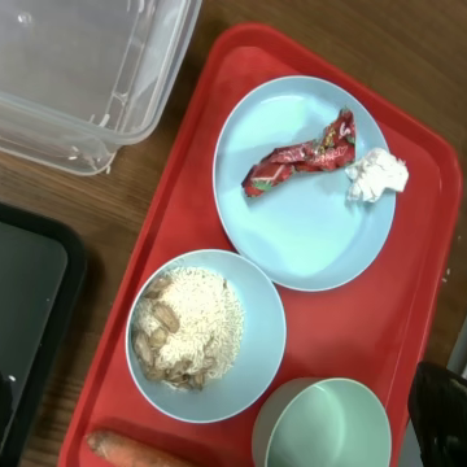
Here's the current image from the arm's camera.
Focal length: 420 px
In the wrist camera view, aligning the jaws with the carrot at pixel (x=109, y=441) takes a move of 69 millimetres left and 186 millimetres down.
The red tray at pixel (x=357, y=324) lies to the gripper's right.
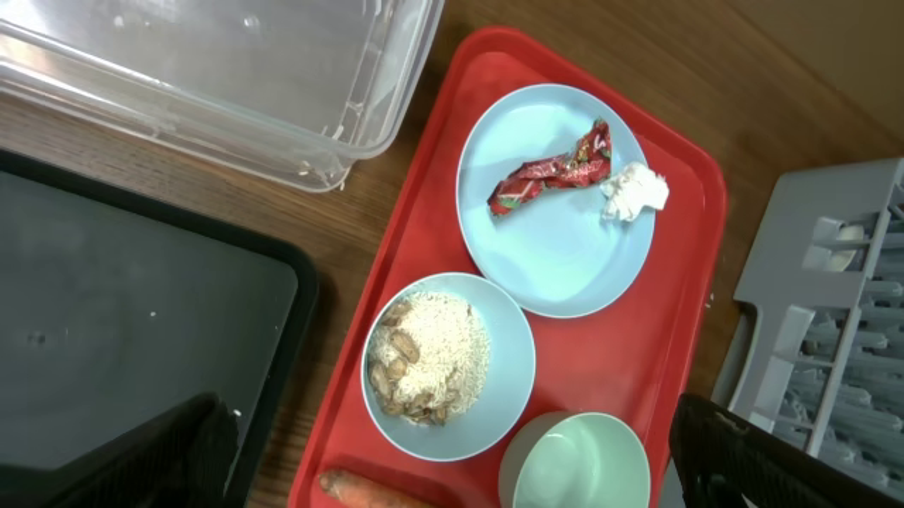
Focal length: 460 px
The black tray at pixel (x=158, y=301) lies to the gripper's left.
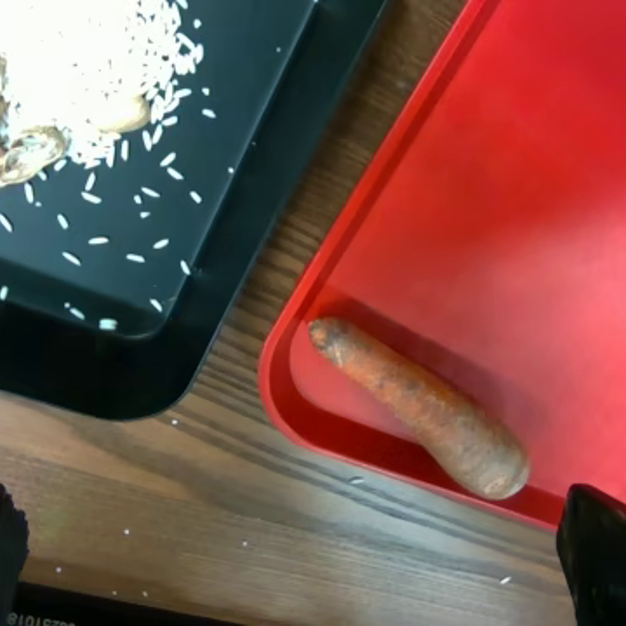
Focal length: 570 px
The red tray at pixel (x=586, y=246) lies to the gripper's right.
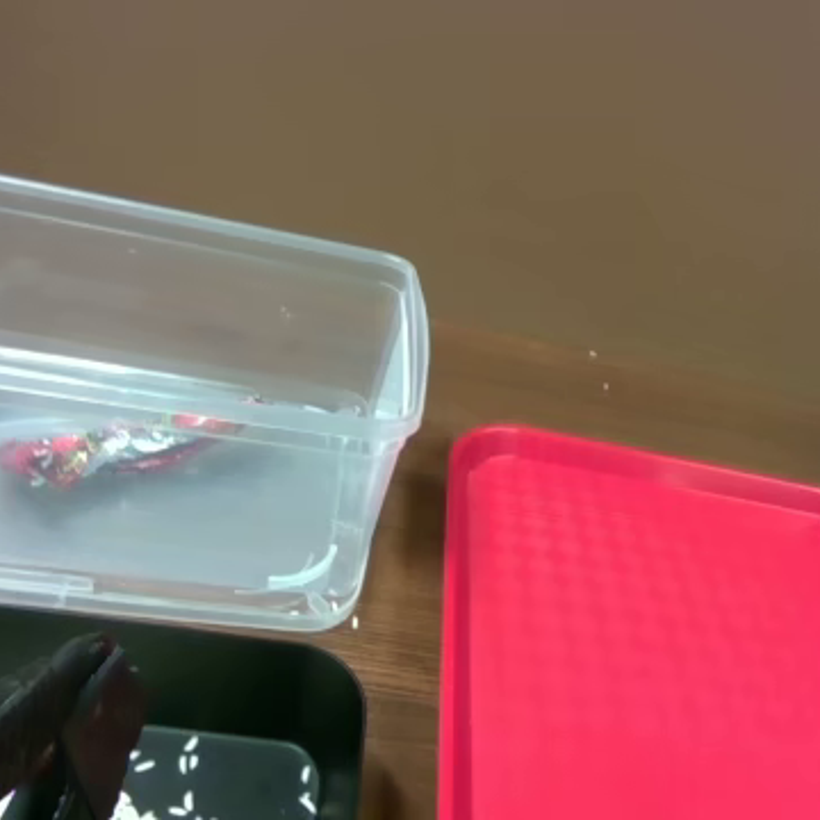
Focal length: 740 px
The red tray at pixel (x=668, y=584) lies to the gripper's right.
